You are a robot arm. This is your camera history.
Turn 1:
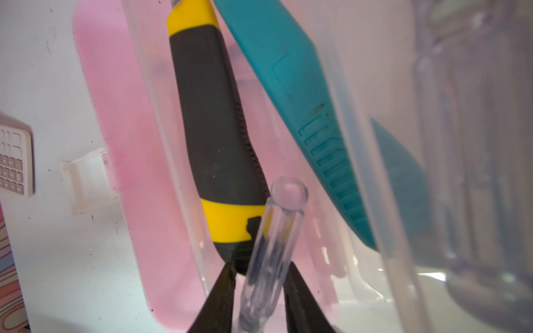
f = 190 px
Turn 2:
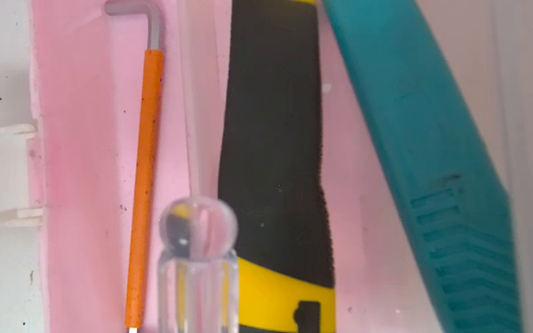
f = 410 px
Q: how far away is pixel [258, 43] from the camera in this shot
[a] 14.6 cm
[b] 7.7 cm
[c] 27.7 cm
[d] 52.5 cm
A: a
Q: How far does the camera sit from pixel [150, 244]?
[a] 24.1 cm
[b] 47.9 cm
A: a
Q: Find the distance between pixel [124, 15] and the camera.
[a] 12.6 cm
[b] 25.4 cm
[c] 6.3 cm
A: b
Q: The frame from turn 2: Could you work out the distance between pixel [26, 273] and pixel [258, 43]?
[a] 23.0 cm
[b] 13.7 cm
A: a
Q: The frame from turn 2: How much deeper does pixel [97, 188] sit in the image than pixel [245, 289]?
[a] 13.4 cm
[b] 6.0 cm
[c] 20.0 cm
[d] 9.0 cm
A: d
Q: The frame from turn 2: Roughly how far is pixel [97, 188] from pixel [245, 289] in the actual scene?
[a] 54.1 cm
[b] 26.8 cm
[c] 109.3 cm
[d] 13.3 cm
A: d
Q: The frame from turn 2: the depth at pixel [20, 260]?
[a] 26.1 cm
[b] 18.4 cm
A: a
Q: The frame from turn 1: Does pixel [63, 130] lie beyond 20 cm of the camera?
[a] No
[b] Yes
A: b
